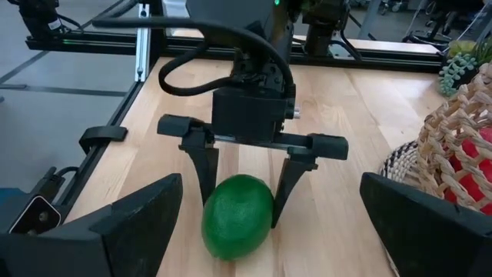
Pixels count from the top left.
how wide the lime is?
6.4 cm.

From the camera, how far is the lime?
22.3 cm.

